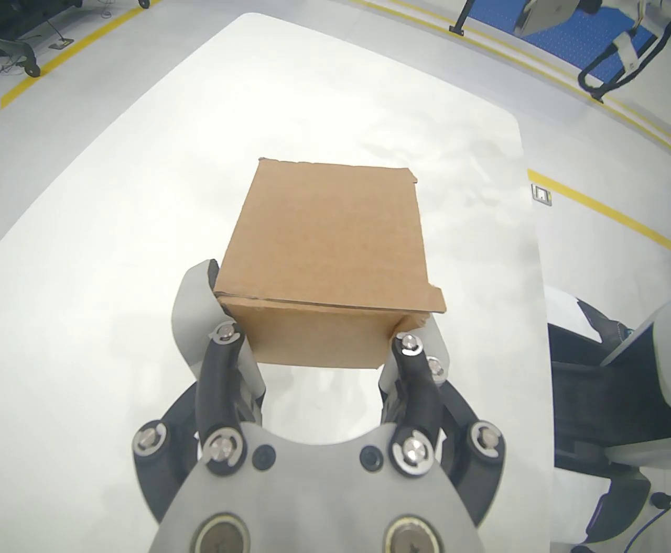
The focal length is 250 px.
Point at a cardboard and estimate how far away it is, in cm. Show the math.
Pixel: (322, 271)
Edge pixels: (224, 258), (426, 272)
Apparent size = sqrt((426 - 224)^2 + (272 - 258)^2) = 202 px
Real size: about 7.7 cm
Depth = focal length * real size / apparent size = 250 * 7.7 / 202 = 9.5 cm
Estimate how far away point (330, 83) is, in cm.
41.2
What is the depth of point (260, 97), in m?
0.363
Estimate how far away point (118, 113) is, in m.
1.117
